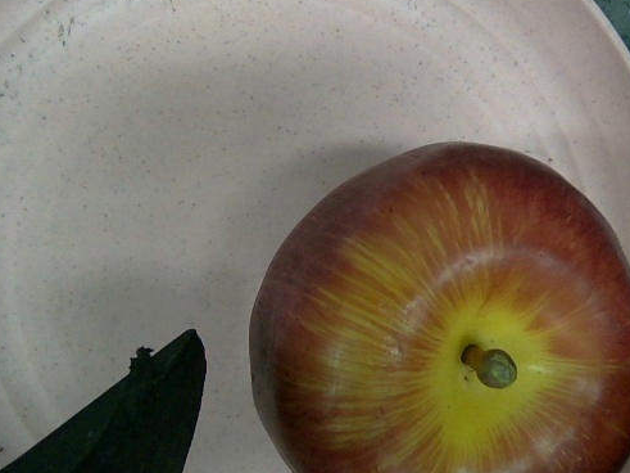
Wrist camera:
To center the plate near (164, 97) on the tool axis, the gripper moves 6.9 cm to the left and 3.2 cm up.
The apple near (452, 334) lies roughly 2.2 cm from the fingertips.
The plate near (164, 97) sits 14.9 cm from the camera.
